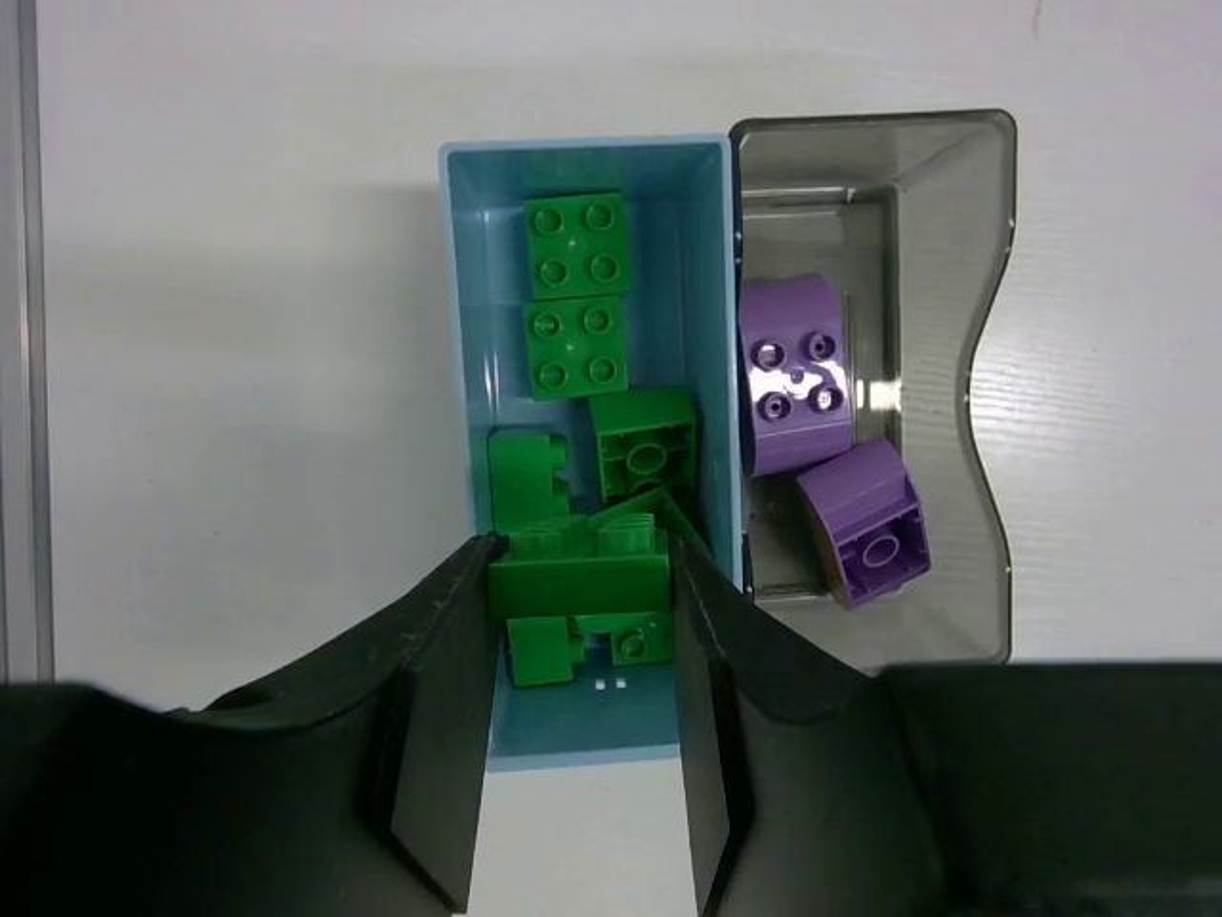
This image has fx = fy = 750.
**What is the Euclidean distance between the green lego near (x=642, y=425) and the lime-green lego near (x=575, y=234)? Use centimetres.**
6.3

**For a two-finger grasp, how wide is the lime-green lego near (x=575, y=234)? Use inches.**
1.2

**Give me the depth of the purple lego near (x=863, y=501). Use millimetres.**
234

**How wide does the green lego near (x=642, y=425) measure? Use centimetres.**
3.1

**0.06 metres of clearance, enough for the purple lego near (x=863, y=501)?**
Yes.

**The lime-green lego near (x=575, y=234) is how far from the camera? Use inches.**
9.2

